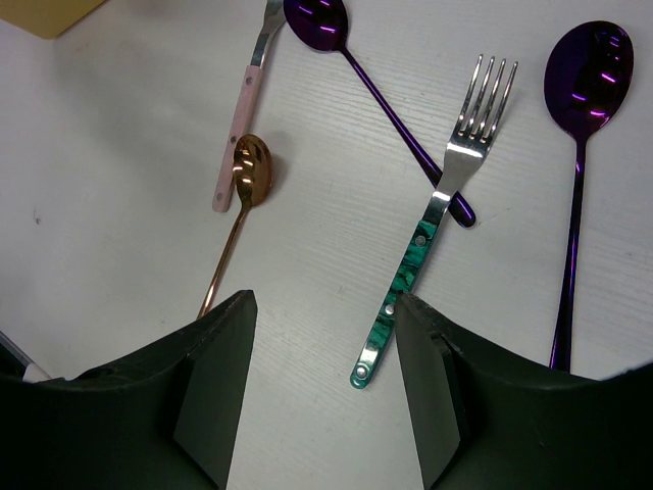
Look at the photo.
| range to the pink-handled fork near (243, 110) from gripper tips | 20.9 cm |
| approach-axis distance from the fingertips to the copper spoon near (250, 174) | 14.0 cm |
| the copper spoon near (250, 174) left-right relation to gripper | left |
| sideways move to the purple spoon near (337, 26) | 0.8 cm to the right |
| the teal-handled fork near (408, 276) left/right from fingers | 5.1 cm to the right |
